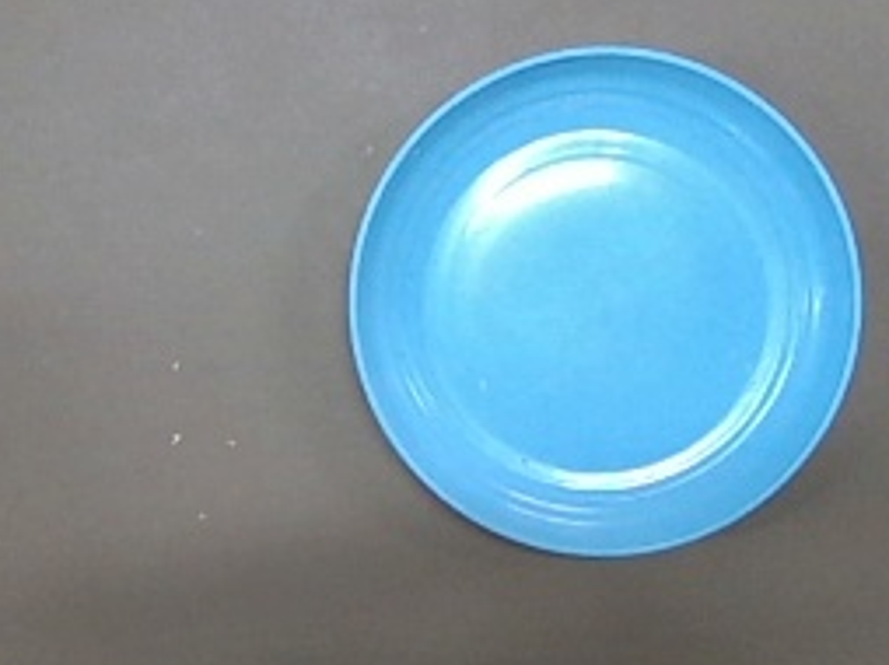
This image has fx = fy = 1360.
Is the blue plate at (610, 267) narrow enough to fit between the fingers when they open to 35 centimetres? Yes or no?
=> yes
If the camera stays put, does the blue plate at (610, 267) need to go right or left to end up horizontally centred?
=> left
